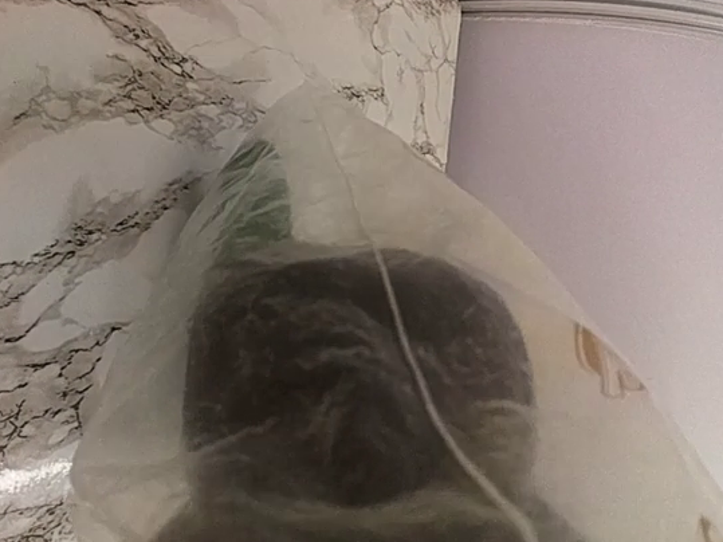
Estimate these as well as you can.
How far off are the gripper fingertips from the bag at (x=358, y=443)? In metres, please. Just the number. 0.032
